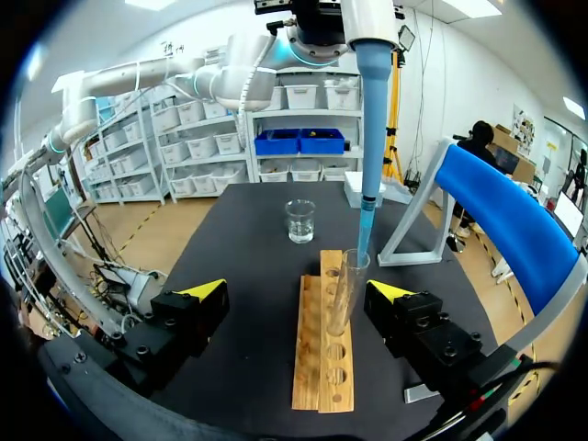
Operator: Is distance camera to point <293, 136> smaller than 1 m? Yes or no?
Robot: no
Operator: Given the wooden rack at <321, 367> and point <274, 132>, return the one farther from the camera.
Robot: point <274, 132>
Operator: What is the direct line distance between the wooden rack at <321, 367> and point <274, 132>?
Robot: 2.245 m
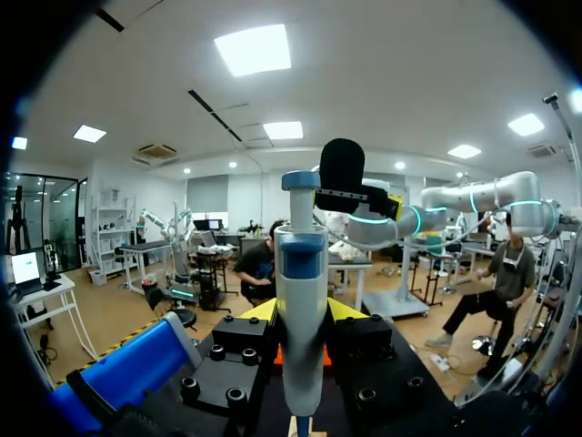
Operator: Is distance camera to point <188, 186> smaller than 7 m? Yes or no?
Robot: yes
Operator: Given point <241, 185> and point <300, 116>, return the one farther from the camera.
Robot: point <241, 185>
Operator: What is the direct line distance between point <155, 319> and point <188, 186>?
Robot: 4.946 m
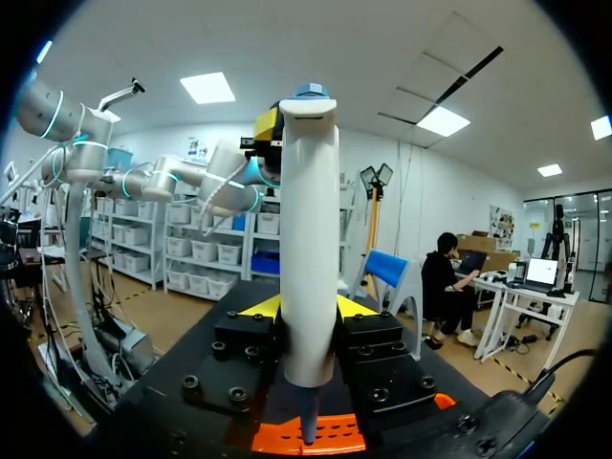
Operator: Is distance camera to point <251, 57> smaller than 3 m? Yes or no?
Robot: yes
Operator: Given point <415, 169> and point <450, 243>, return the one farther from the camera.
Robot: point <415, 169>
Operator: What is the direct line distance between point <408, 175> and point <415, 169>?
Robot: 0.186 m
